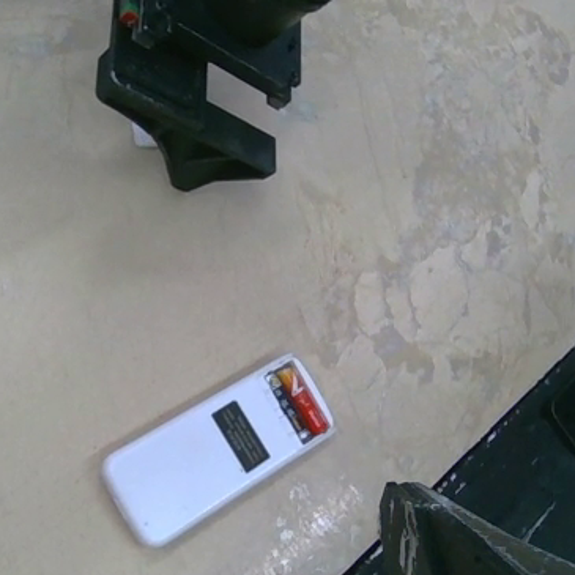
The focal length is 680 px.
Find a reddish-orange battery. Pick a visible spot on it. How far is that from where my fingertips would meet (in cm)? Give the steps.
Where the fingertips would meet: pixel (188, 495), depth: about 14.8 cm
Reddish-orange battery: pixel (304, 402), depth: about 39.0 cm
Forward = object depth - fingertip depth = 39.0 - 14.8 = 24.2 cm
Right of the fingertips: about 5.4 cm
Down from the fingertips: about -1.4 cm
Distance = sqrt(forward^2 + right^2 + down^2) = sqrt(24.2^2 + 5.4^2 + (-1.4)^2) = 24.8 cm
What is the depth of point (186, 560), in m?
0.360
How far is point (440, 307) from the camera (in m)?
0.457
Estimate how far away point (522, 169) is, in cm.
51.4
